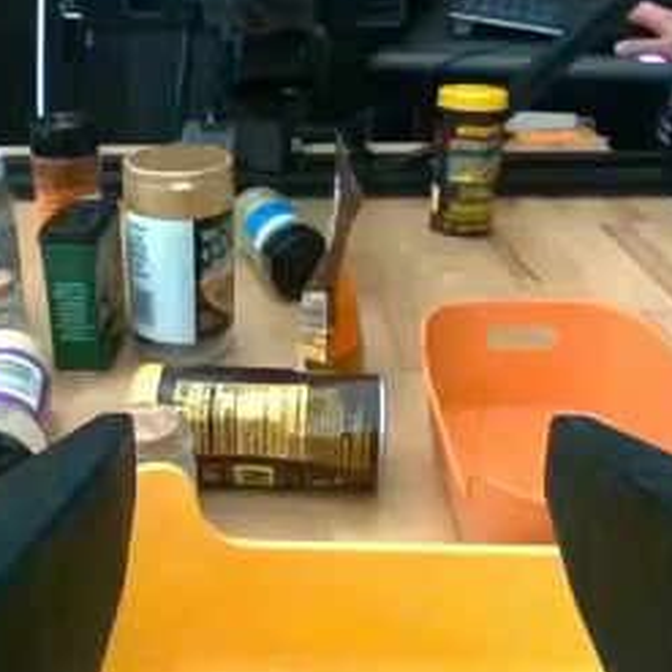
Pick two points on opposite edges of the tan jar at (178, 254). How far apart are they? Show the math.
Physical size ≈ 5.6 cm
Edge pixels: (126, 254), (232, 254)
Apparent size = 232 - 126 = 106 px
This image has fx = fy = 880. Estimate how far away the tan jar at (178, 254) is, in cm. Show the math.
Depth = focal length × physical size / apparent size = 880 × 5.6 / 106 = 46.5 cm
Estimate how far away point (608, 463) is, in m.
0.09
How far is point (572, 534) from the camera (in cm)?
9.4
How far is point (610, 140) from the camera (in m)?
1.02
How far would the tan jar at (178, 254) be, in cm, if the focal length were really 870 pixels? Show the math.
Depth = focal length × physical size / apparent size = 870 × 5.6 / 106 = 46.0 cm
